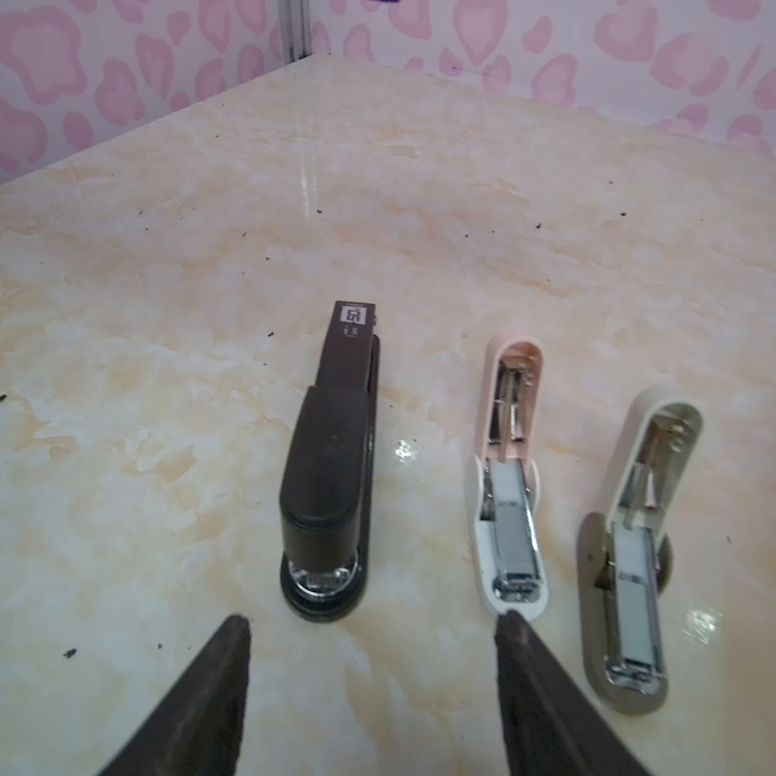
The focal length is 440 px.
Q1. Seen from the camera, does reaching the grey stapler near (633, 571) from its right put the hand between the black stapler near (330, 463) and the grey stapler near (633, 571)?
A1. No.

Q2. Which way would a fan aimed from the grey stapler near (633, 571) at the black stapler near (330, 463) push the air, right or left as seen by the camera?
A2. Left.

